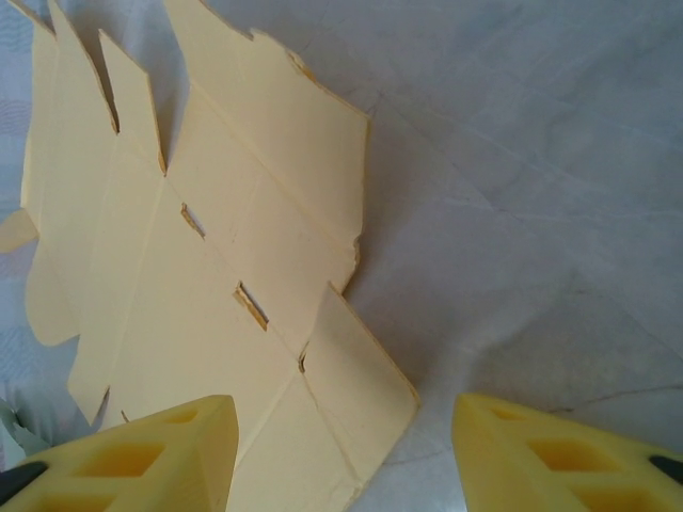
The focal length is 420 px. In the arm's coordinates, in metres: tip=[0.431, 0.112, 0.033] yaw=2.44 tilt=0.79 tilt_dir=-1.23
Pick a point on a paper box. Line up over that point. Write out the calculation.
Paper box: pixel (197, 272)
Where the gripper would land: (396, 386)
Gap right in the picture ≈ -0.094 m
Gap up in the picture ≈ 0.023 m
Picture right, in the arm's axes = (cos(yaw), sin(yaw)) = (cos(2.44), sin(2.44)) = (-0.764, 0.645)
Picture up, in the arm's axes = (-sin(yaw), cos(yaw)) = (-0.645, -0.764)
Move = gap right × picture right + gap up × picture up = -0.094 × (-0.764, 0.645) + 0.023 × (-0.645, -0.764) = (0.057, -0.078) m
Goal = tip + move = (0.431, 0.112) + (0.057, -0.078) = (0.488, 0.034) m
Distance to move = √(0.057² + (-0.078)²) = 0.097 m
Lined up already (within 0.02 m)? 0.097 ≥ 0.02, so no
